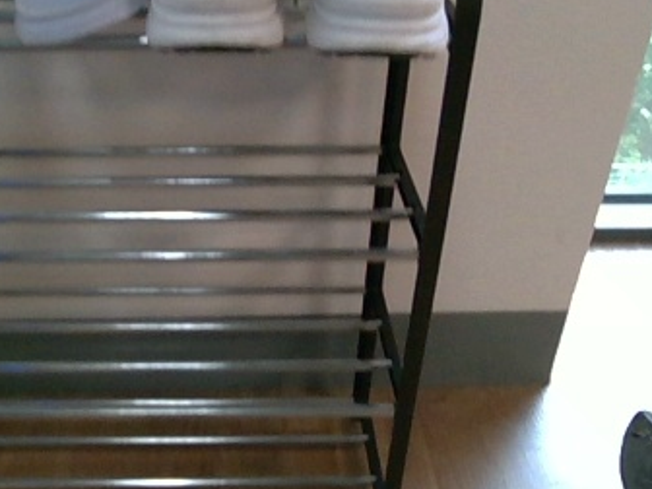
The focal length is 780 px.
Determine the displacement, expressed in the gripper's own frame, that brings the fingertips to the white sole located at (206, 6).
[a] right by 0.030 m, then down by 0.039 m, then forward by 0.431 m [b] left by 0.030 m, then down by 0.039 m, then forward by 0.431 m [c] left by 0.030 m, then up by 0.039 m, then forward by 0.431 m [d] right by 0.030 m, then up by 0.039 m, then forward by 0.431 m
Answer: [b] left by 0.030 m, then down by 0.039 m, then forward by 0.431 m
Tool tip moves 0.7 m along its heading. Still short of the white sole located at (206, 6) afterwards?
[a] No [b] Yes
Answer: [a] No
